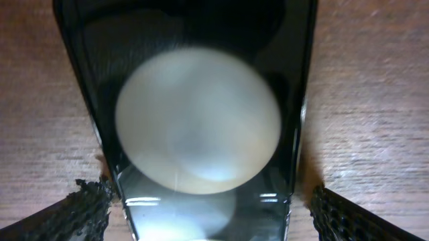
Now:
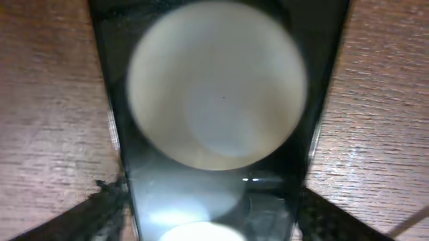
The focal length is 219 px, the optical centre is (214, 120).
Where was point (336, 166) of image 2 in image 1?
[418, 128]
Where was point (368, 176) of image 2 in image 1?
out of view
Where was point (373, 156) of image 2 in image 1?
out of view
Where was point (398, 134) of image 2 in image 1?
out of view
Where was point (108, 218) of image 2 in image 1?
on the gripper
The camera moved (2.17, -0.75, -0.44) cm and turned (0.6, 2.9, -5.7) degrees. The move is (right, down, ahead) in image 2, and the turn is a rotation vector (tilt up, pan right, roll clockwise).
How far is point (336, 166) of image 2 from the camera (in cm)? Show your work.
Match in image 1: (418, 128)
Lens distortion: small
Corrected for the turn = (418, 128) rotated by (-0.6, -2.9, 5.7) degrees = (397, 149)
Shift in x = 397 − 336 = 61 px
Pixels from centre = 397 − 214 = 183 px
Depth = (focal length × move right − pixels from centre × move ahead) ÷ shift = (219 × 2.17 − 183 × (-0.44)) ÷ 61 = (475.23 − (-80.52)) ÷ 61 = 555.75 ÷ 61 = 9.1 cm
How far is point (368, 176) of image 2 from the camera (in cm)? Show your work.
Match in image 1: out of view, so can't triangulate
Depth by eye ≈ 9.1 cm
